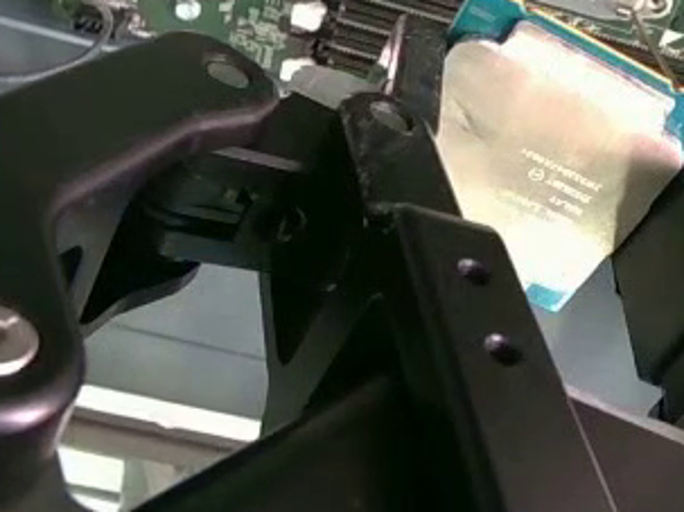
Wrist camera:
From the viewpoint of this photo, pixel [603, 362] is 9.7 in away.
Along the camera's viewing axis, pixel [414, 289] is 3.3 in out.
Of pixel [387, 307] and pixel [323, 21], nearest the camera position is pixel [387, 307].
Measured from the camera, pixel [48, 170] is 3.3 in away.
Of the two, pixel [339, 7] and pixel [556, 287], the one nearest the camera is pixel [556, 287].
